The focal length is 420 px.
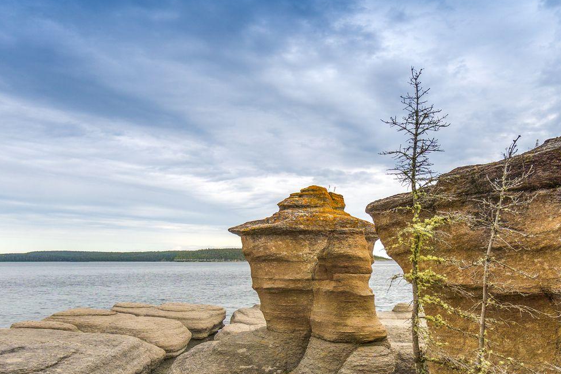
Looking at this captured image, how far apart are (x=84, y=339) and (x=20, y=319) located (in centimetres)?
2177

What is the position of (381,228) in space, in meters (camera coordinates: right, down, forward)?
(2.88, 1.22, 11.21)

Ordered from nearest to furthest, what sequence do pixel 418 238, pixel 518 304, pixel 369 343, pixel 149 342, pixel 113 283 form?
1. pixel 418 238
2. pixel 518 304
3. pixel 369 343
4. pixel 149 342
5. pixel 113 283

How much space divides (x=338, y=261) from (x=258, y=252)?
2930mm

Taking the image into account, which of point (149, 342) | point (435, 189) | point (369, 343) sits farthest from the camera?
point (149, 342)

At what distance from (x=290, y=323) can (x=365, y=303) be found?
9.65 feet

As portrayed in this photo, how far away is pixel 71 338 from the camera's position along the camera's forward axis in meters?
15.8

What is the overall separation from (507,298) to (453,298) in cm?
174

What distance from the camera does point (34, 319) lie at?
32359 mm

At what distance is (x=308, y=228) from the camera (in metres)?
14.2

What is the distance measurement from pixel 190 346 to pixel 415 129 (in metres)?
17.9

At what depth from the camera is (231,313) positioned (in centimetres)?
3715

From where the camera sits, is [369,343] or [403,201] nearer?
[403,201]

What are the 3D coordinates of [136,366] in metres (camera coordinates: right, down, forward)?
(-4.85, 6.49, 15.36)

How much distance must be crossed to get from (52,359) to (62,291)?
2103 inches

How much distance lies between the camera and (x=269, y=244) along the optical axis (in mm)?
14897

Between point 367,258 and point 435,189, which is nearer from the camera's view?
point 435,189

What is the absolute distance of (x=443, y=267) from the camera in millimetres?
9527

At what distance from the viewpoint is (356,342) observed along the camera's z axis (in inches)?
544

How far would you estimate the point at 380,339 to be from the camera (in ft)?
46.2

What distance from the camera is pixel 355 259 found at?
13.8 meters

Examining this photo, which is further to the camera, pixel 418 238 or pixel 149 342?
pixel 149 342

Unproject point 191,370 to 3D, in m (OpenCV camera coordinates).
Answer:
(-2.78, 6.22, 14.13)
